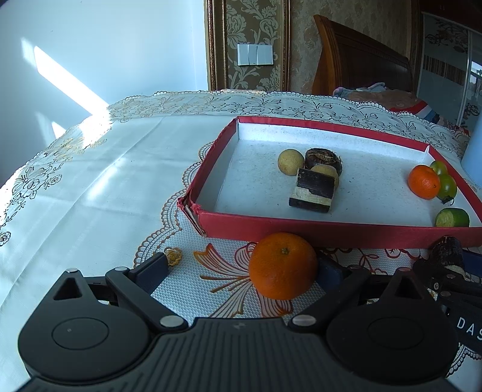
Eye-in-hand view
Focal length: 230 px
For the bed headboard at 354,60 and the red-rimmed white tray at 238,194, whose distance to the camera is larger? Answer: the bed headboard
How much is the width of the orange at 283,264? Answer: 4.0 cm
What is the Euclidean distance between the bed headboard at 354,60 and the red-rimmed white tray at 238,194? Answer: 133.4 cm
